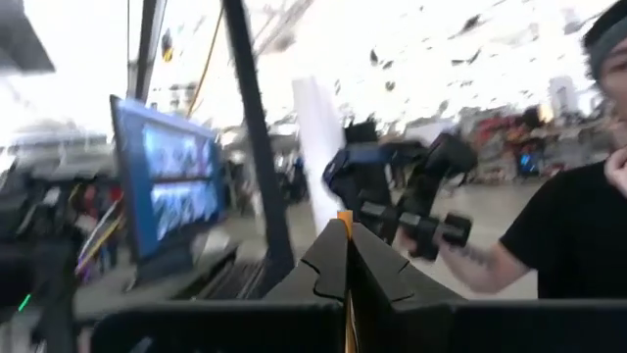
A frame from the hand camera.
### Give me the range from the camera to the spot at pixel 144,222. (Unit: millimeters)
about 795 millimeters

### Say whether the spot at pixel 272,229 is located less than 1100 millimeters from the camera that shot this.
yes

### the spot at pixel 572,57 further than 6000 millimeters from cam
no

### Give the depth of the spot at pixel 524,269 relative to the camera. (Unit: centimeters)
about 63.3 centimeters

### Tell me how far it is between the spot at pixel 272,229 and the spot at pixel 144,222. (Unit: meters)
about 0.402 meters

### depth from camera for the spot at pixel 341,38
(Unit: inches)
about 168.2 inches

